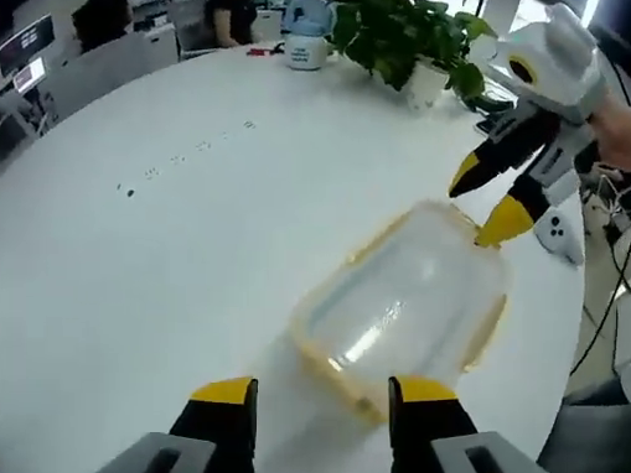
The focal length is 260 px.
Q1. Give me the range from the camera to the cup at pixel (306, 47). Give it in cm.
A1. 53.9 cm.

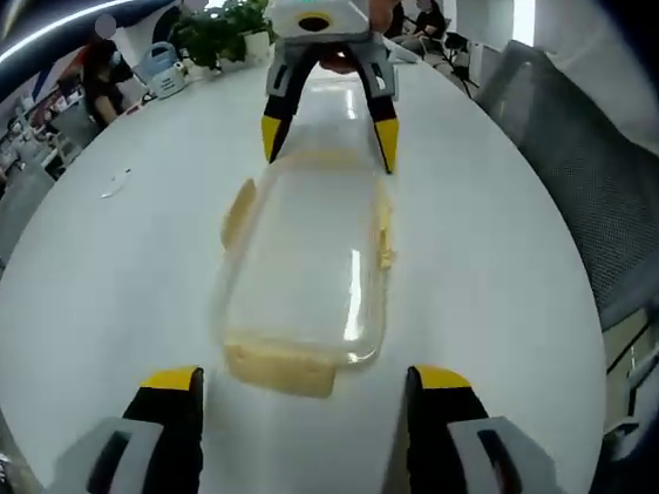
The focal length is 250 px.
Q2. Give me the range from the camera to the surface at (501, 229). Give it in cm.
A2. 17.4 cm.

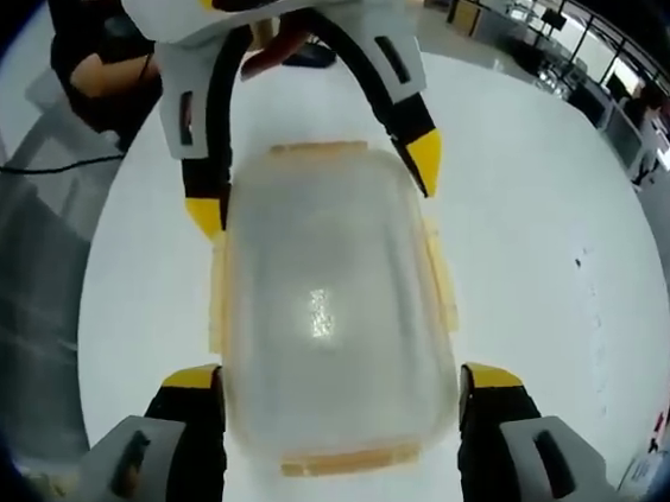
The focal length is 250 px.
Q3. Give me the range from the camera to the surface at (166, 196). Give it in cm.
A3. 22.0 cm.

